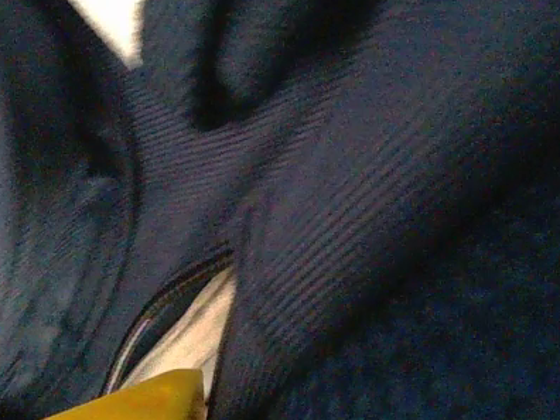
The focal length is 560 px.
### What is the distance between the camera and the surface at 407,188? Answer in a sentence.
The distance between the lens and the surface at 407,188 is 6.4 centimeters.

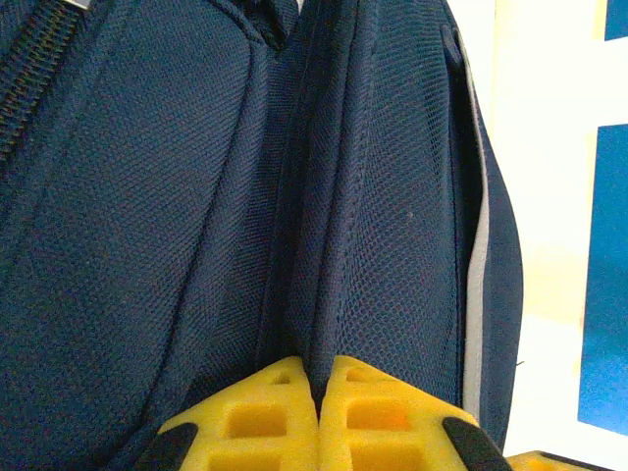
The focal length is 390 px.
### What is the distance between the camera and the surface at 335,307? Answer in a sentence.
The distance between the lens and the surface at 335,307 is 8.7 centimeters.

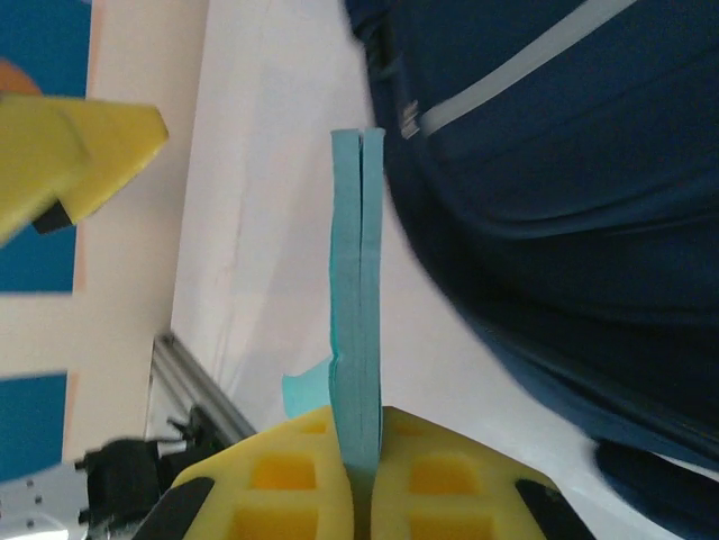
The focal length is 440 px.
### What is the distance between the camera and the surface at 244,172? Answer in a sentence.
The distance between the lens and the surface at 244,172 is 50.8 centimeters.

